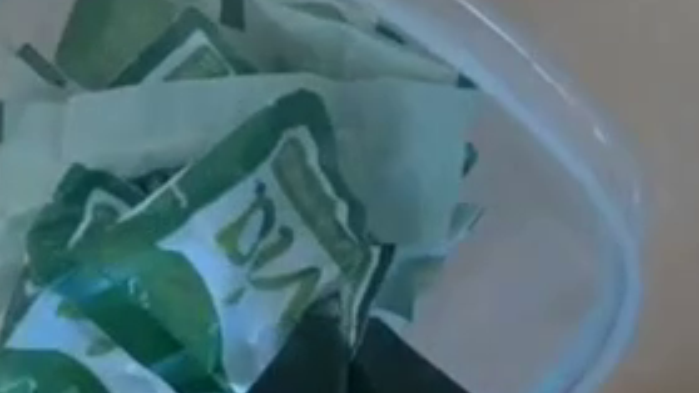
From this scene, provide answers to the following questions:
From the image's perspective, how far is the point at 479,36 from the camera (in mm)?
130

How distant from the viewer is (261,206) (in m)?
0.108

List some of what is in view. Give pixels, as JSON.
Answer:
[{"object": "clear bin", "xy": [557, 201]}]

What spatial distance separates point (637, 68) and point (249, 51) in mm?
61

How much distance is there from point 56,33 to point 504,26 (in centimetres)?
7.1

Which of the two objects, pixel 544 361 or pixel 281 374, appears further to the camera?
pixel 544 361

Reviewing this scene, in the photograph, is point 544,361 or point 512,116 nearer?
point 512,116

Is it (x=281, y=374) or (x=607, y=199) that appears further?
(x=607, y=199)

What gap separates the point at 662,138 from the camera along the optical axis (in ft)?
0.451

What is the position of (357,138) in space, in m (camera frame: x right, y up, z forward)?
(0.001, 0.008, 0.114)

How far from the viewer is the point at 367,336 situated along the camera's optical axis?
0.295 ft

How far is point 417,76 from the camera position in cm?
11.5

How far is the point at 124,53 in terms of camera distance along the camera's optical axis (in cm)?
12.1

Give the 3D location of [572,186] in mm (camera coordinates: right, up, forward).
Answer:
(37, 2, 143)

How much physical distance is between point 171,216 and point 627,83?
0.075 metres

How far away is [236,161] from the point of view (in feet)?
0.354

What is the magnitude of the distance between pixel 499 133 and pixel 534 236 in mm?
21

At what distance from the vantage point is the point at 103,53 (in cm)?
12.2
